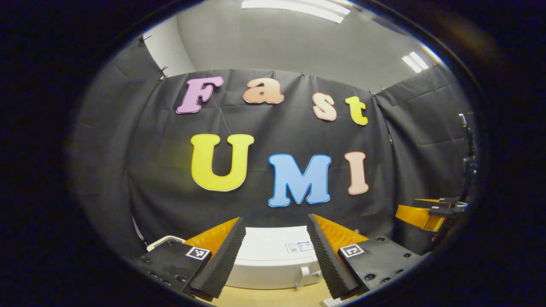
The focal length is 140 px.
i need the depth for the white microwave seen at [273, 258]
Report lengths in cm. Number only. 30.8
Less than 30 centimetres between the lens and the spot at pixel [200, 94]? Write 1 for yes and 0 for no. 0
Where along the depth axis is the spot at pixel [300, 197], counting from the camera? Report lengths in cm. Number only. 69.2
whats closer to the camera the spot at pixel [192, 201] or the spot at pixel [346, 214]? spot at pixel [192, 201]
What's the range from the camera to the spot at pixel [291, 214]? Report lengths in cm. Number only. 66.7
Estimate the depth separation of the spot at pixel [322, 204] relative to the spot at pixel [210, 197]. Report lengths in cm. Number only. 9.4
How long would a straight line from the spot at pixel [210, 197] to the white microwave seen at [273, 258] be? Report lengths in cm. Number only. 44.9
